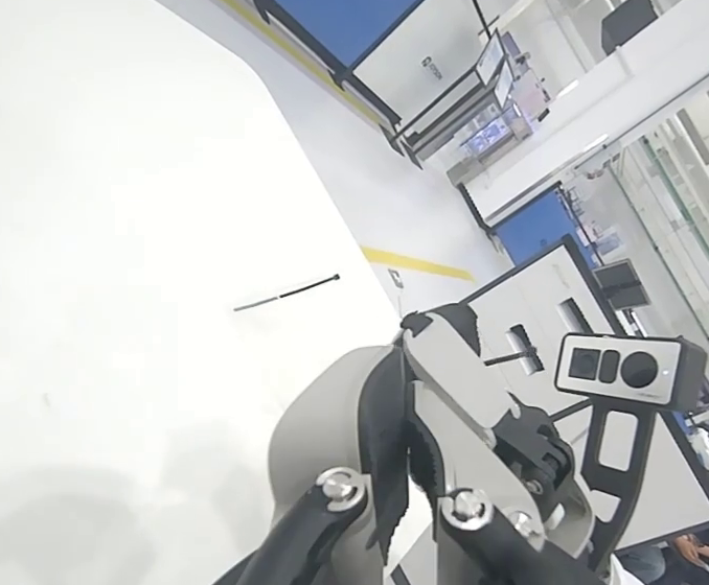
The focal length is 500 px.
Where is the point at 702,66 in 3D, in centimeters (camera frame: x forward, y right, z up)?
(304.5, 219.2, 141.4)

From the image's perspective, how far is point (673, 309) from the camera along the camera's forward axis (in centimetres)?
442.2

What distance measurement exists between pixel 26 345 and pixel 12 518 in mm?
80

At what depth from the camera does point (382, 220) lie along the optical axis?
2.632 meters

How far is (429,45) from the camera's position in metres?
3.399

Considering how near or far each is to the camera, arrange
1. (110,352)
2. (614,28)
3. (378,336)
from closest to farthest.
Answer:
(110,352)
(378,336)
(614,28)

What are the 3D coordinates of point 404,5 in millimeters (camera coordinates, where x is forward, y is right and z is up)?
(2994, 302, 1588)

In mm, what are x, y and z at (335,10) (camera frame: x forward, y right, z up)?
(2801, -81, 1438)

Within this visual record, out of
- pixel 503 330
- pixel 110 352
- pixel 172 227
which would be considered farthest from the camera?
pixel 503 330

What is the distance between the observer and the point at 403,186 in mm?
3320

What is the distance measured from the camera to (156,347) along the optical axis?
11.10 inches

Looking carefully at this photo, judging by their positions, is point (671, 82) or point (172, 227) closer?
point (172, 227)

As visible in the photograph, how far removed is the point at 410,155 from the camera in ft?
13.043

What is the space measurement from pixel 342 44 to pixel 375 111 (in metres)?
0.695

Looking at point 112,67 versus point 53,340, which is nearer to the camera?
point 53,340

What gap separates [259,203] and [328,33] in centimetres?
277.4

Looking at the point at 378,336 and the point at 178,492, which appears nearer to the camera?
the point at 178,492

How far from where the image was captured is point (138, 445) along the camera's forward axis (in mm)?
235

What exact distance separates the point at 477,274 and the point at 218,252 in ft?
11.540

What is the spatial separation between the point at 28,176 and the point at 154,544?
210mm

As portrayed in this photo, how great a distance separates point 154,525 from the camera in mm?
215

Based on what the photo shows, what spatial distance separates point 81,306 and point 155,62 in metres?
0.283

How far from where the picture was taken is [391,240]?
101.30 inches
